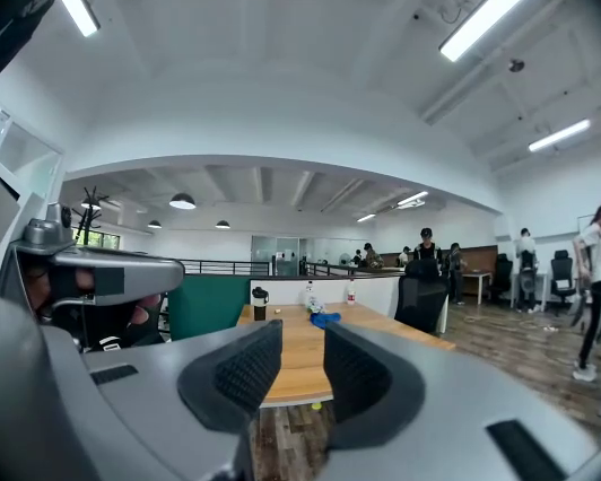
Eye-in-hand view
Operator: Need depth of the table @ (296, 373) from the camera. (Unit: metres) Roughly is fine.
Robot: 0.51 metres
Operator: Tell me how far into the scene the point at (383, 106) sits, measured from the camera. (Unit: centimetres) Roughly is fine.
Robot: 197 centimetres
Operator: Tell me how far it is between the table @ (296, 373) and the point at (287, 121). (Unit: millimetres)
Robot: 2122 millimetres
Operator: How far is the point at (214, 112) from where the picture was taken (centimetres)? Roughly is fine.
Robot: 150 centimetres
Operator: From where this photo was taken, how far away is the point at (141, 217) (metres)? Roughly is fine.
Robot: 4.69 metres
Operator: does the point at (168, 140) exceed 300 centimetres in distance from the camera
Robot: no
